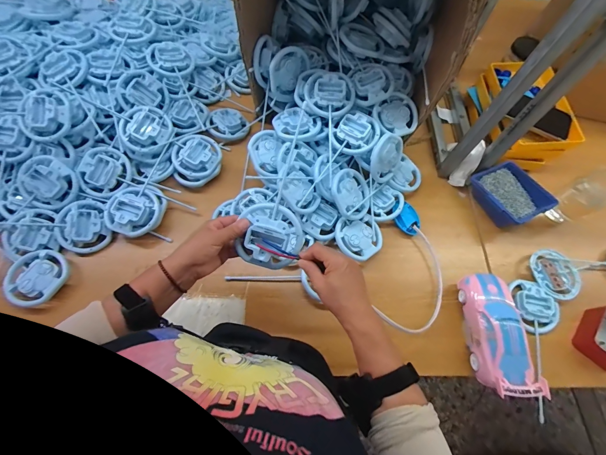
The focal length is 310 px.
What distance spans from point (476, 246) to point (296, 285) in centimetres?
40.2

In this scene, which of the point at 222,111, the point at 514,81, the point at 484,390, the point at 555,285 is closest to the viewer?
the point at 514,81

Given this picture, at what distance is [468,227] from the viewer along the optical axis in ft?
2.271

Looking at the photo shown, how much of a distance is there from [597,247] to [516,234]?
158 millimetres

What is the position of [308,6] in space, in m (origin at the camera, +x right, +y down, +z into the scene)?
(0.011, -0.488, 0.671)

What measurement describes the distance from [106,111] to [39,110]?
114mm

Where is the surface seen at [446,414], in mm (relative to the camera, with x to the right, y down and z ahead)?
(544, 709, 1200)

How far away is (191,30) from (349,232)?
76.8 centimetres

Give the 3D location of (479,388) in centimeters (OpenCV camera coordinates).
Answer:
(66.6, 60.5, 118.8)

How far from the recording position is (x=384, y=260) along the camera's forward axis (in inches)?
25.37

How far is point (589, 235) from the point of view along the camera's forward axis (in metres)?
0.682

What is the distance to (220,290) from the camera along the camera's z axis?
0.616m

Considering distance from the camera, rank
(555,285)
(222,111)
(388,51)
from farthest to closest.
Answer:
1. (222,111)
2. (388,51)
3. (555,285)

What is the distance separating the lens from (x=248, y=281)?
0.623 metres

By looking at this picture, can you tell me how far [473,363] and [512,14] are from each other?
3.211 ft

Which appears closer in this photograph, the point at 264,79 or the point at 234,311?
the point at 234,311

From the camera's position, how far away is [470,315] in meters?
0.559

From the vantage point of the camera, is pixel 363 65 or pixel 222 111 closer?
pixel 363 65

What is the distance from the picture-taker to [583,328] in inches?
22.89

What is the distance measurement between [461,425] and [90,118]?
4.936 ft

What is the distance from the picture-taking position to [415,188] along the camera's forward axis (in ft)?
2.290

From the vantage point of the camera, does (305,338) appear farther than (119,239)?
No

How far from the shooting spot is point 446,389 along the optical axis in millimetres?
1228
